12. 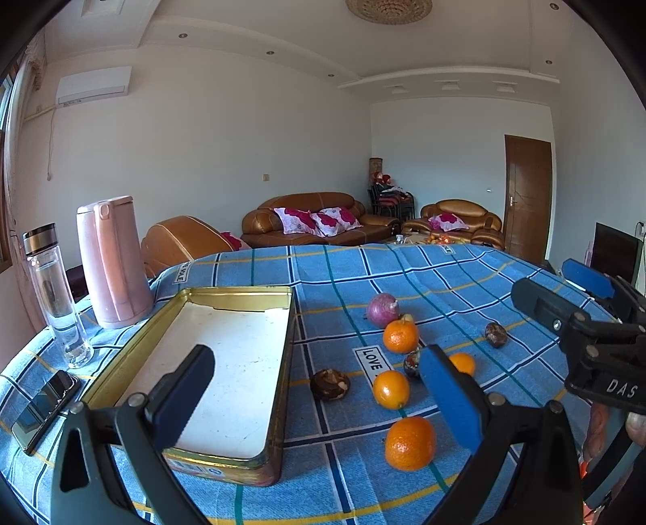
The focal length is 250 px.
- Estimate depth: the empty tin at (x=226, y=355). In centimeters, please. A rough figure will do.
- 29 centimeters
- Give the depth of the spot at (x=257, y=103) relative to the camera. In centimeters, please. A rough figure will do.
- 243 centimeters
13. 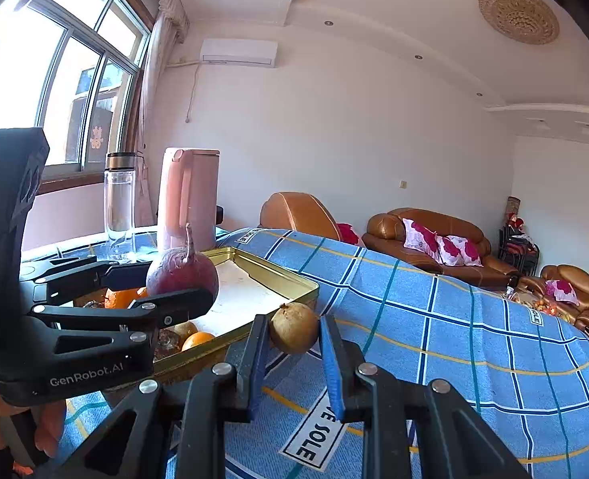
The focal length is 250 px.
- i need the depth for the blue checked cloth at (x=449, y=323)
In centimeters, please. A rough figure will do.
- 31 centimeters
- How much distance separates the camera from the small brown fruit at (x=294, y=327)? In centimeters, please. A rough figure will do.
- 11 centimeters
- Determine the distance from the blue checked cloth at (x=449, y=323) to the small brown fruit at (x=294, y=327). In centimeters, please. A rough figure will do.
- 32 centimeters
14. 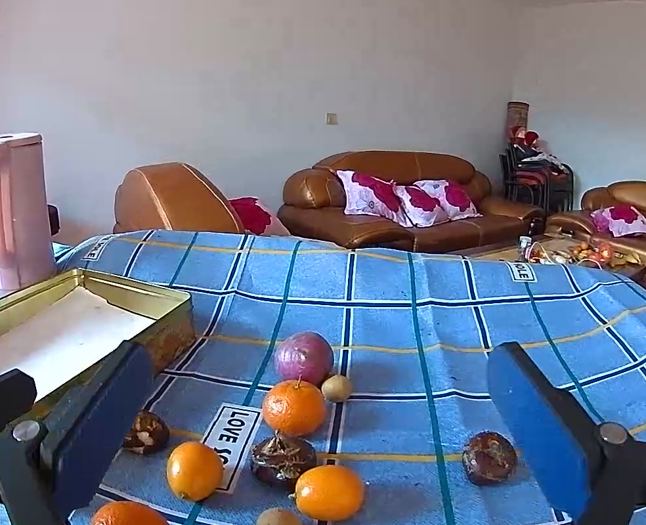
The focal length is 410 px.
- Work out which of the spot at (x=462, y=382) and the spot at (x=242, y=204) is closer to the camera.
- the spot at (x=462, y=382)
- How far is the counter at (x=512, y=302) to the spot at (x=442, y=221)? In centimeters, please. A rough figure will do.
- 241 centimeters
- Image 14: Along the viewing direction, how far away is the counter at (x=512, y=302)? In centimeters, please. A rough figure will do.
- 46 centimeters
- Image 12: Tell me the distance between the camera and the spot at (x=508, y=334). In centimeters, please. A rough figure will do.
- 29 centimeters
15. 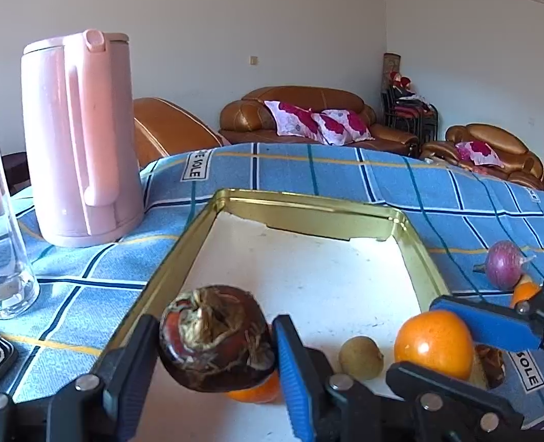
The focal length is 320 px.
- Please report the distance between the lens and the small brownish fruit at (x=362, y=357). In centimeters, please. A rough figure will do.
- 16 centimeters
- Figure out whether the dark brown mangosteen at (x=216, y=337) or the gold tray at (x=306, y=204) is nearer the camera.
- the dark brown mangosteen
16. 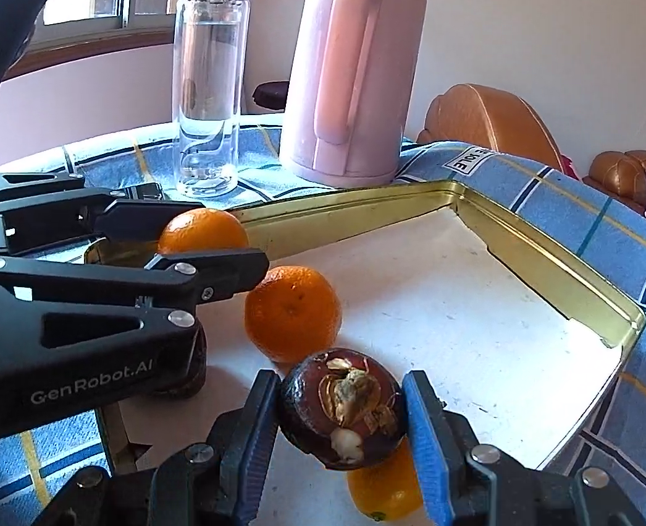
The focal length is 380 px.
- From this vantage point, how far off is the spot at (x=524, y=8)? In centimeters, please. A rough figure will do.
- 168 centimeters
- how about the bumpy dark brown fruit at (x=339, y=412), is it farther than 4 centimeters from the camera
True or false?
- true
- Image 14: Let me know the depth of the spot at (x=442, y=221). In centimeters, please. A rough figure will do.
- 276 centimeters
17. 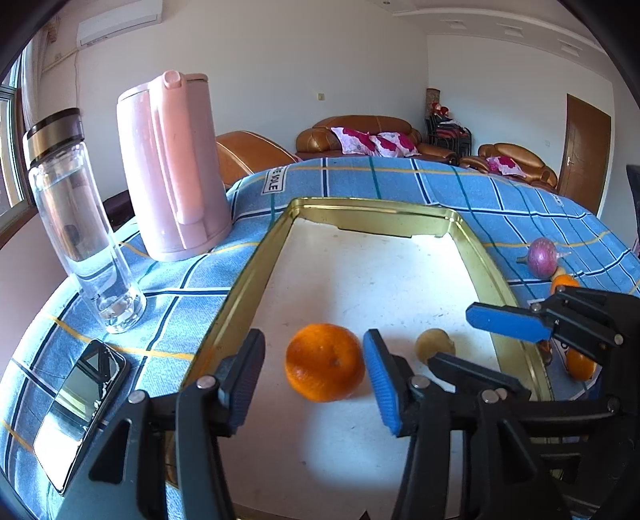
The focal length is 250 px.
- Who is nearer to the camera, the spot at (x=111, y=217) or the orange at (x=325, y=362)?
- the orange at (x=325, y=362)
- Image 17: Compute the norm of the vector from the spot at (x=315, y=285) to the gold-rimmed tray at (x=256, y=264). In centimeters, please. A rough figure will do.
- 6 centimeters
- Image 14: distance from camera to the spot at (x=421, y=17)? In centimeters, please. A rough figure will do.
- 314 centimeters
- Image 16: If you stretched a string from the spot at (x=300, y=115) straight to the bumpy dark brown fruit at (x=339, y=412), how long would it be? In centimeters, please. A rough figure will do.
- 33 centimeters
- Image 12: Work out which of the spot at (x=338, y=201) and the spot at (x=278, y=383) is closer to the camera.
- the spot at (x=278, y=383)
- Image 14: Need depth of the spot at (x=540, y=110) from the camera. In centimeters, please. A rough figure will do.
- 377 centimeters
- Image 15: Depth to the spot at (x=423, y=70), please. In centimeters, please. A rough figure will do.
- 365 centimeters
